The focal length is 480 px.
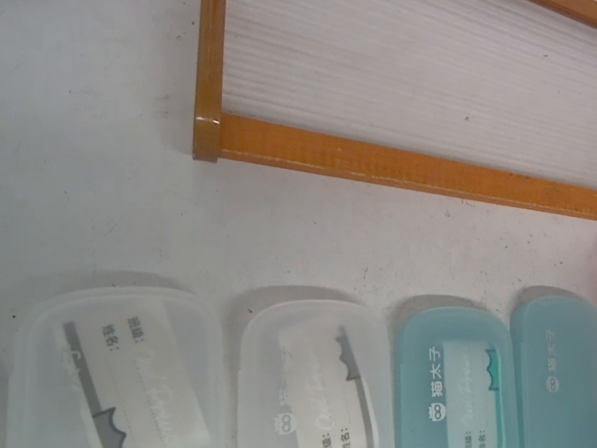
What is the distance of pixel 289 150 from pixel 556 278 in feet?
0.675

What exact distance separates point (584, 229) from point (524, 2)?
0.177 metres

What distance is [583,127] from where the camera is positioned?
353 millimetres

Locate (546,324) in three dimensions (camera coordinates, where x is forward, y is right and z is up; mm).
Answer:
(291, 164, -63)

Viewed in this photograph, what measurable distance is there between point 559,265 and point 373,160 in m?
0.163

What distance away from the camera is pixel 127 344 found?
0.247m

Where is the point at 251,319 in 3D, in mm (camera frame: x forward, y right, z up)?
(261, -21, -47)

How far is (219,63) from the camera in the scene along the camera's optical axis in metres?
0.261

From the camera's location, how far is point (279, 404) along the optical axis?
25.1cm

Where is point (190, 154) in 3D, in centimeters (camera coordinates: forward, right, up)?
(28.0, -5.0, 3.2)

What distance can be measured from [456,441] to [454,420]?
1.1 centimetres

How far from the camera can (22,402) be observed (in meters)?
0.233

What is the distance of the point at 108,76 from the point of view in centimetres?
28.2

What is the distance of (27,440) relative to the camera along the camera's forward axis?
0.751 ft

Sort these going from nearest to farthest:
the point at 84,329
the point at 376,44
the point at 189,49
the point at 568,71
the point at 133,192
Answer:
1. the point at 84,329
2. the point at 133,192
3. the point at 189,49
4. the point at 376,44
5. the point at 568,71

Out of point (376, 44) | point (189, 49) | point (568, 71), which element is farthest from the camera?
point (568, 71)

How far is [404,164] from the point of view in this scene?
0.932 feet

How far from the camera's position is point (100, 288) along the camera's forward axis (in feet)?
0.825

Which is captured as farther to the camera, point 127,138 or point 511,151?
point 511,151

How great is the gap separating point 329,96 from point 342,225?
0.074m

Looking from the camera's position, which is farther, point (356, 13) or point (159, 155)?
point (356, 13)

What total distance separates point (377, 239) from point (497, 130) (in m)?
0.125

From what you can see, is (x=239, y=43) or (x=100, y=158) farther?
(x=239, y=43)
